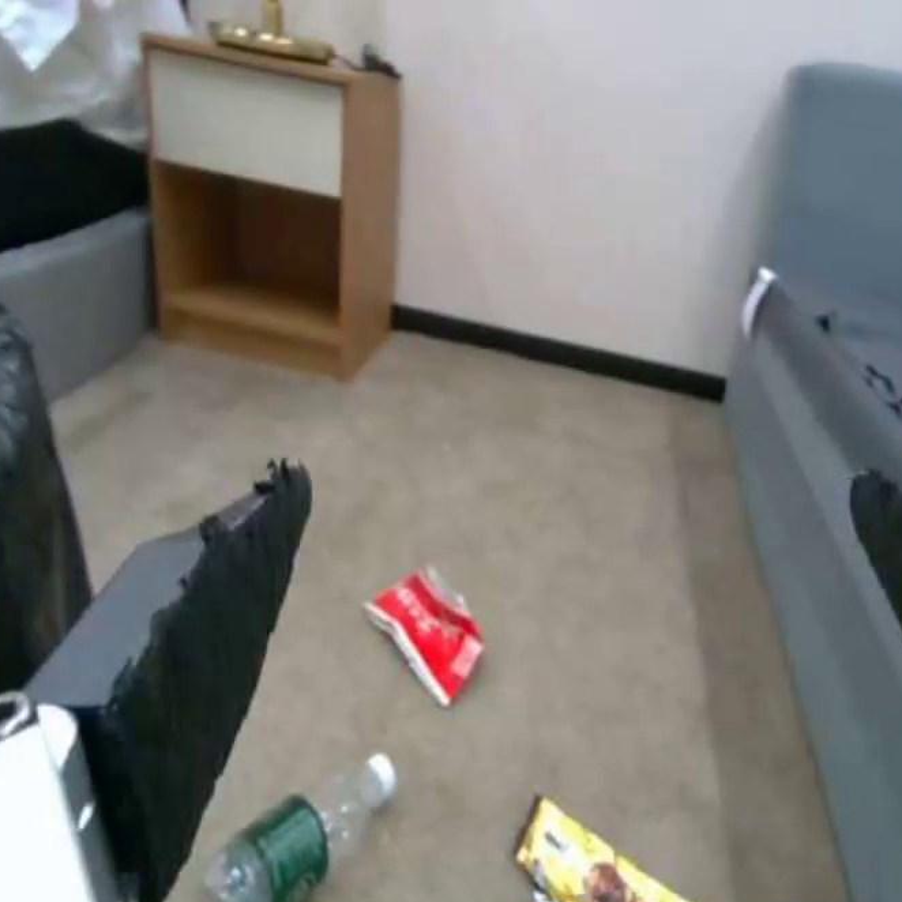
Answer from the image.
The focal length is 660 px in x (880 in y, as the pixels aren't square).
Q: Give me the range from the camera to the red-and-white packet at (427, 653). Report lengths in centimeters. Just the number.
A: 77.2
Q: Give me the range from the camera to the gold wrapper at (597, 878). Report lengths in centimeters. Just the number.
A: 58.7
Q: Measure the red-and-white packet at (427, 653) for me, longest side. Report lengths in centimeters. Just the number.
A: 15.1
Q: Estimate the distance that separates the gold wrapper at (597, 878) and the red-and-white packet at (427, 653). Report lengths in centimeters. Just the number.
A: 28.3
